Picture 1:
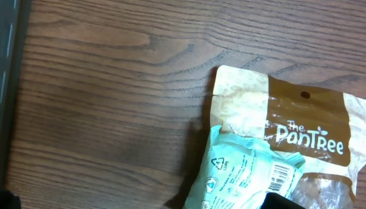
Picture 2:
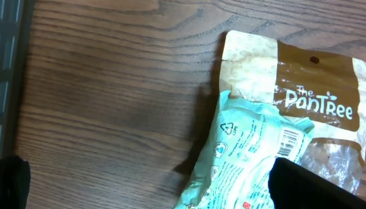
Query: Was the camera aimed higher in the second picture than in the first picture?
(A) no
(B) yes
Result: A
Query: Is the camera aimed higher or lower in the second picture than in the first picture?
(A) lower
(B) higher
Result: A
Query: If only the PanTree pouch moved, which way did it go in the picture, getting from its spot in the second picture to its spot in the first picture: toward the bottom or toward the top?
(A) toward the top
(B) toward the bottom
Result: B
